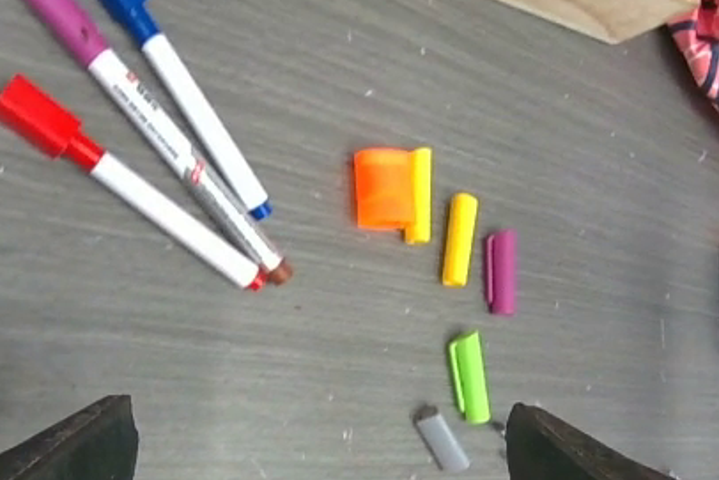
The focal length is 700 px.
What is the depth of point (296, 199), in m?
0.277
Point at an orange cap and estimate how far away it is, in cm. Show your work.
Pixel: (383, 170)
Endpoints: (384, 147), (384, 229)
Span in pixels = 229 - 147 = 82 px
True span ≈ 3.3 cm
Depth = focal length * true span / span in pixels = 700 * 3.3 / 82 = 28.2 cm
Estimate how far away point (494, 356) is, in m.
0.339
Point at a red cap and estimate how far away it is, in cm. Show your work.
Pixel: (23, 108)
Endpoints: (35, 144), (64, 108)
Span in pixels = sqrt((64 - 35)^2 + (144 - 108)^2) = 46 px
True span ≈ 1.4 cm
Depth = focal length * true span / span in pixels = 700 * 1.4 / 46 = 21.3 cm
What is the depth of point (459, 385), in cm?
31.8
